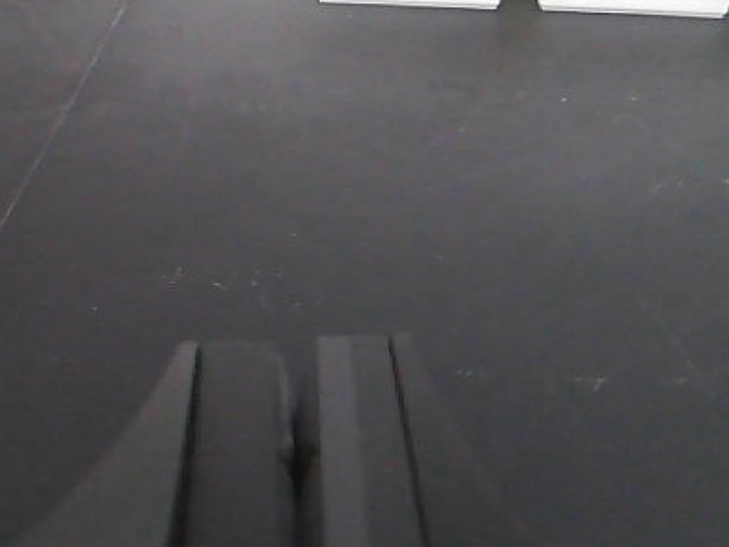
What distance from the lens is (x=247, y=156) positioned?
455 millimetres

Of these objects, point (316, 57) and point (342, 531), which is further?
point (316, 57)

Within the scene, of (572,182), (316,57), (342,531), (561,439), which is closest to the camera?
(342,531)

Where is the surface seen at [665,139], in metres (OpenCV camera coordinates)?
(0.161, -0.072, 0.499)

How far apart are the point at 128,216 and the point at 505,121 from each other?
216 mm

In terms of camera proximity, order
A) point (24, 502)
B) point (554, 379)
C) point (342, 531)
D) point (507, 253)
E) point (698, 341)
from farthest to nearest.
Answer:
1. point (507, 253)
2. point (698, 341)
3. point (554, 379)
4. point (24, 502)
5. point (342, 531)

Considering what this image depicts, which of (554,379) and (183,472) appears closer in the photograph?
(183,472)

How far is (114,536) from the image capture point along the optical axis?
3.21 inches

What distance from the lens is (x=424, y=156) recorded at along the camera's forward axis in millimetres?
467

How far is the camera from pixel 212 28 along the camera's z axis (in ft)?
1.915

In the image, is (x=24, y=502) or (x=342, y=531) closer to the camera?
(x=342, y=531)

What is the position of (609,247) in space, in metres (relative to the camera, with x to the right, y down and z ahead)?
(0.108, -0.012, 0.415)

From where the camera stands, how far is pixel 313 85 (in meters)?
0.524

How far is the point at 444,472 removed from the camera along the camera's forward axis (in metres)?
0.094

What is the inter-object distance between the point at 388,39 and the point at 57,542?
1.761 ft

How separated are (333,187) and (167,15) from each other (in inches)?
9.42

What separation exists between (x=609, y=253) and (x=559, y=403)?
10.0 centimetres

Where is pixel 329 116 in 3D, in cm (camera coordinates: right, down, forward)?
(-1.9, -8.7, 49.5)

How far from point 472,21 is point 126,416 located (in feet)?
1.329

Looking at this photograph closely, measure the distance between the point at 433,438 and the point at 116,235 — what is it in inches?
12.67

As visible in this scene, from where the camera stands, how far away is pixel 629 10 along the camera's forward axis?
2.099 ft

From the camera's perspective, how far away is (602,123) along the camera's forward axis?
1.667 ft

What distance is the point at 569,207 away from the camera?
43.9 centimetres
